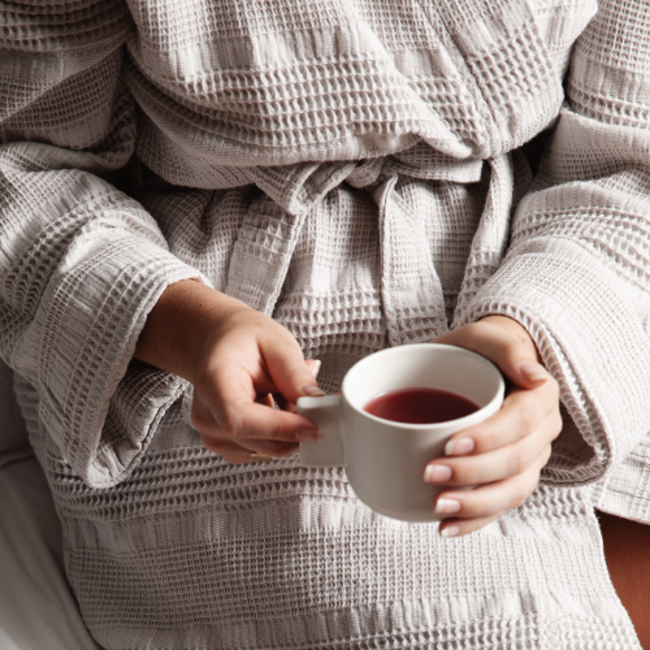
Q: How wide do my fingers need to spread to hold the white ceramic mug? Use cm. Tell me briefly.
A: 8.9 cm
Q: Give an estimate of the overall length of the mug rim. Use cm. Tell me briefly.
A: It's about 8.3 cm long.
